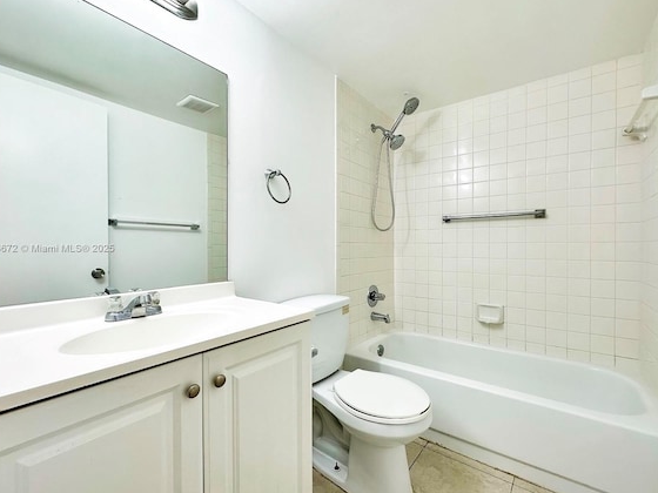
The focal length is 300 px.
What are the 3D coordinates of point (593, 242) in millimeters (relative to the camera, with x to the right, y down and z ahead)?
(1555, -22, 1695)

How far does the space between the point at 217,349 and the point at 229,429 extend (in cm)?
21

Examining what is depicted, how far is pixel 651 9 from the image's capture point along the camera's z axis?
128 centimetres

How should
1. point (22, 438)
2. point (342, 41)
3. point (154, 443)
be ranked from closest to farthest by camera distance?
point (22, 438)
point (154, 443)
point (342, 41)

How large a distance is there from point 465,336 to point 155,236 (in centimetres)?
201

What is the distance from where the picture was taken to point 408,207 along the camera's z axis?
7.84 feet

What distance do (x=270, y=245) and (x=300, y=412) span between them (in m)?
0.78

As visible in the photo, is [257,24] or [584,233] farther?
[584,233]

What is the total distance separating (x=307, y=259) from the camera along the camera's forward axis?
1.69m

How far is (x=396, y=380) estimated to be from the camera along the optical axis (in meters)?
1.38

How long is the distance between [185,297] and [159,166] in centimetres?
51

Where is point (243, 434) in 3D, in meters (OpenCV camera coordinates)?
(-0.22, 0.49, 0.79)

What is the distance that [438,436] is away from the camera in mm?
1593

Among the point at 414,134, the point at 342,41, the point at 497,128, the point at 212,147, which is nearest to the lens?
the point at 212,147

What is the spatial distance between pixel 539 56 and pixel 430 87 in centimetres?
60

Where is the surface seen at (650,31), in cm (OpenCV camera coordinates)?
(156, -104, 140)

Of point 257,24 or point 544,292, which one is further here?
point 544,292

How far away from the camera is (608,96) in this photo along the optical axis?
1650 mm

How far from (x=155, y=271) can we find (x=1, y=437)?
2.30 ft

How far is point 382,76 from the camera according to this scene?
73.4 inches

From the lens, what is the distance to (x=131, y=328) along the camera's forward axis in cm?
91

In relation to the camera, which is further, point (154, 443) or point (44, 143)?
point (44, 143)

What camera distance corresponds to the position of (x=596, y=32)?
1430 mm
